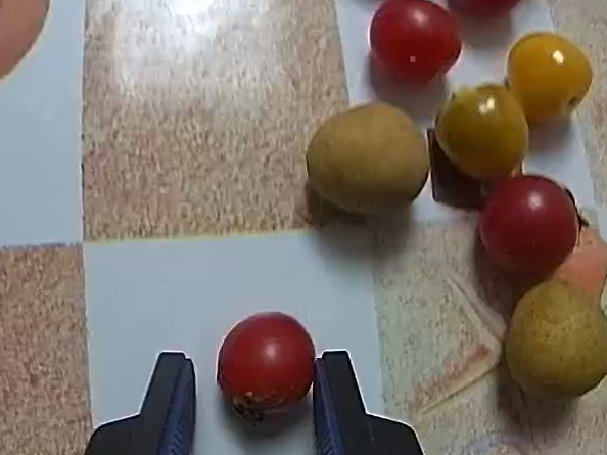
Edge to edge, the red cherry tomato at (x=415, y=43) spans 2.2 centimetres.
The tan round fruit at (x=557, y=343) and the red cherry tomato at (x=415, y=43) are 7.3 centimetres apart.
